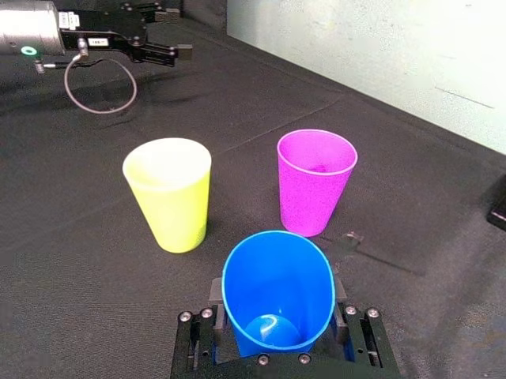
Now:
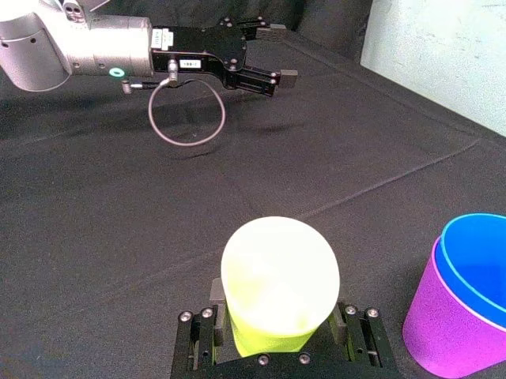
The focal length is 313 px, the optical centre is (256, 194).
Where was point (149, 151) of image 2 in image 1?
[70, 125]
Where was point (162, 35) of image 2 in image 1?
[68, 17]
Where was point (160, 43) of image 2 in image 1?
[67, 24]
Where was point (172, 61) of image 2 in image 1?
[81, 39]
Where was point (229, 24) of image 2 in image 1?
[129, 9]
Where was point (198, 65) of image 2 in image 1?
[106, 43]
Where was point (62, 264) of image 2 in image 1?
[1, 213]
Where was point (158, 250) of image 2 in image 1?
[90, 193]
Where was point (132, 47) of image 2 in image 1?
[41, 28]
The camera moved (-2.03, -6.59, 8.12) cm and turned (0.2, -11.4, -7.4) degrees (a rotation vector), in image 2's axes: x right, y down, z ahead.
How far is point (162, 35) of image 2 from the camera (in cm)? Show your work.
Match in image 1: (68, 17)
Lens distortion: small
Without the rotation = (68, 17) rotated by (-0.2, 11.4, 7.4) degrees = (166, 16)
Disparity in y = 16 - 35 = -19 px
Pixels from centre = 16 - 194 = -178 px
Depth = (focal length * move down - pixels from centre * move ahead) / disparity = (313 * (-6.59) - (-178) * 8.12) / (-19) = (-2062.67 - (-1445.36)) / (-19) = -617.31 / (-19) = 32.5 cm
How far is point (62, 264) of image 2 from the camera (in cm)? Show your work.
Match in image 1: (1, 213)
Lens distortion: small
Without the rotation = (1, 213) rotated by (-0.2, 11.4, 7.4) degrees = (91, 186)
Disparity in y = 186 - 264 = -78 px
Pixels from centre = 186 - 194 = -8 px
Depth = (focal length * move down - pixels from centre * move ahead) / disparity = (313 * (-6.59) - (-8) * 8.12) / (-78) = (-2062.67 - (-64.96)) / (-78) = -1997.71 / (-78) = 25.6 cm
